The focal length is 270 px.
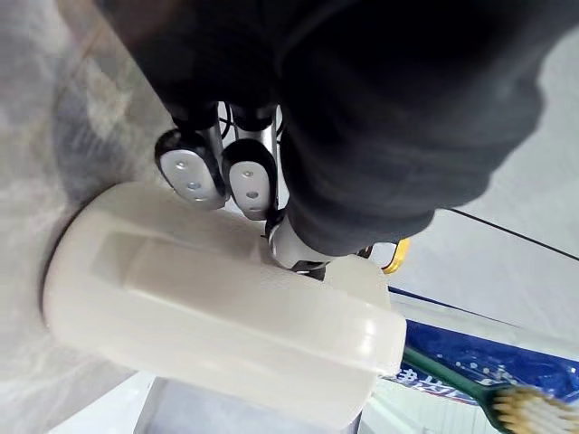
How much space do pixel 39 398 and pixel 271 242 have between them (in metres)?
0.14

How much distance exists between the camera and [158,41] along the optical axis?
0.213ft

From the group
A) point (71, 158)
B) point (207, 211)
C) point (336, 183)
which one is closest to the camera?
point (336, 183)

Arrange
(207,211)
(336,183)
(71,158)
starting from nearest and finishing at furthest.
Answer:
(336,183) < (71,158) < (207,211)

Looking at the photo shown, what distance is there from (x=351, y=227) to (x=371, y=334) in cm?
7.3

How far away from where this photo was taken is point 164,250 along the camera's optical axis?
0.12m

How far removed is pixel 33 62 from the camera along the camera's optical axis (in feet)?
0.26

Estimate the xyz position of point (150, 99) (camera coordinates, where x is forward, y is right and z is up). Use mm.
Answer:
(136, -72, 63)

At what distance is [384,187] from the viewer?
62 mm

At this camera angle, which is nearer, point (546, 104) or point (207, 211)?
point (207, 211)

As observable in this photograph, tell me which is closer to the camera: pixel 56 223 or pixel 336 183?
pixel 336 183

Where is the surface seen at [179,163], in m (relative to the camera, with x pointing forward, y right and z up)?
(0.103, -0.044, 0.024)

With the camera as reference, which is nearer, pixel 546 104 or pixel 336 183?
pixel 336 183

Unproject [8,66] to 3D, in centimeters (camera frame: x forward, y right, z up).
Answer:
(7.4, -7.9, 4.4)

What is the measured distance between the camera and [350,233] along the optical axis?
81 mm

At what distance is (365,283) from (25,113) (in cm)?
14.8

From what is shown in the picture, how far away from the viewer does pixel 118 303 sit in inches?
4.61

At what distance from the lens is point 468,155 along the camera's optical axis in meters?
0.05

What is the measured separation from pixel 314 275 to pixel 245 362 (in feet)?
0.16

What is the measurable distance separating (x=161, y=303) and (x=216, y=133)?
7.4cm

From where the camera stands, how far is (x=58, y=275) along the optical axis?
0.381 ft

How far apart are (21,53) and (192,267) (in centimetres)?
8.4

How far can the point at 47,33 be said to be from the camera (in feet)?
0.26
